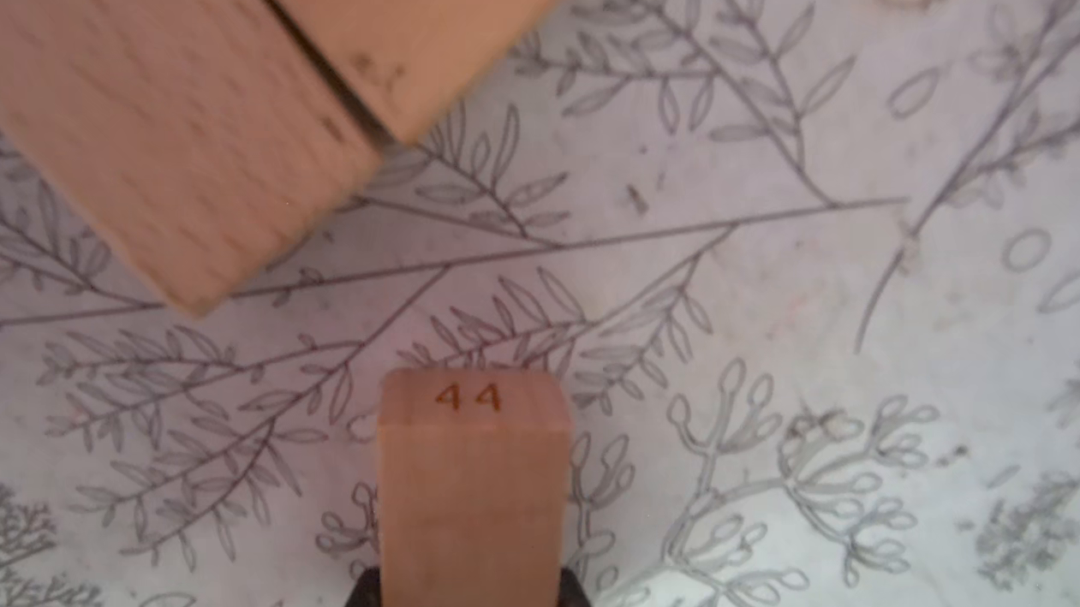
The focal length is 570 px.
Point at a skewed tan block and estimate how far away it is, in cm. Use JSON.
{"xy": [485, 559], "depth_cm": 7.5}
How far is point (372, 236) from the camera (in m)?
0.07
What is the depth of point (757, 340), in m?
0.08
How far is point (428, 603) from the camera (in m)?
0.08
